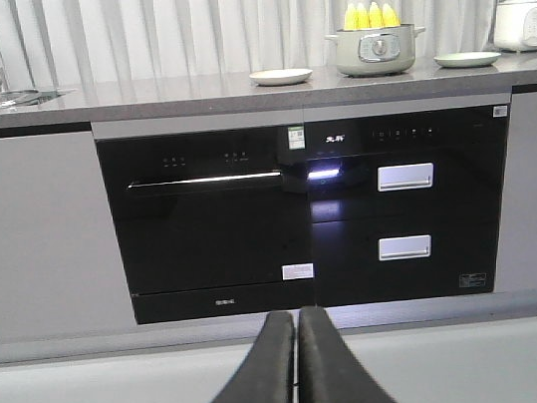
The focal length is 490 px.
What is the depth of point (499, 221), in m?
1.530
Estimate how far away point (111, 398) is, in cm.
144.6
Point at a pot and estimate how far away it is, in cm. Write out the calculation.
Pixel: (368, 52)
Edges: (375, 28), (379, 74)
Span in pixels = √((379 - 375)² + (74 - 28)²) = 46 px
True span ≈ 12.8 cm
Depth = focal length × true span / span in pixels = 490 × 12.8 / 46 = 136.3 cm
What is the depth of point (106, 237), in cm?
147.1
